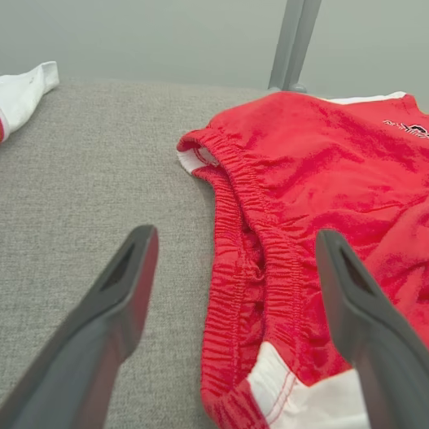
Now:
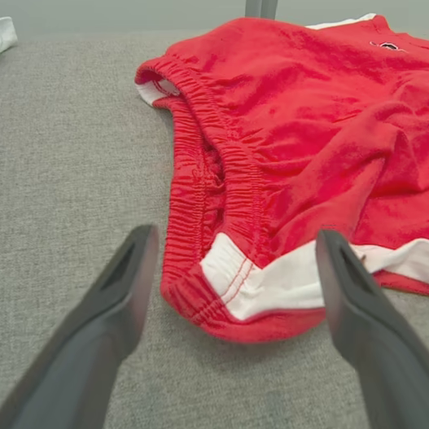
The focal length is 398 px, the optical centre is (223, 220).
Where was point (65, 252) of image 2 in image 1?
hidden
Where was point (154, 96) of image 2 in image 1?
[193, 164]
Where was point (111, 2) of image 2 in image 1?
[146, 43]
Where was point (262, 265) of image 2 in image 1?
[306, 382]
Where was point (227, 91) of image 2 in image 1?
[269, 171]
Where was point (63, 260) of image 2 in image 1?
hidden
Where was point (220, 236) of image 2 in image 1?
[265, 345]
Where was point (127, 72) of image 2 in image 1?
[166, 132]
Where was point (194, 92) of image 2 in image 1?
[237, 171]
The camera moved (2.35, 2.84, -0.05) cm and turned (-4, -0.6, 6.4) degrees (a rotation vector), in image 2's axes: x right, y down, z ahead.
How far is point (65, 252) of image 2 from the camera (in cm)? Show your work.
In image 1: hidden, so can't triangulate
Estimated depth ≈ 17.7 cm
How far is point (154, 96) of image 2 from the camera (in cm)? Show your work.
In image 1: (193, 164)
Lens distortion: small
Without the rotation = (193, 164) rotated by (4, 0.6, -6.4) degrees = (189, 139)
Shift in y = 139 - 96 = 43 px
Pixels from centre = 139 - 220 = -81 px
Depth = (focal length * move down - pixels from centre * move ahead) / shift = (398 * 2.84 - (-81) * (-0.05)) / 43 = (1130.32 - 4.05) / 43 = 1126.27 / 43 = 26.2 cm
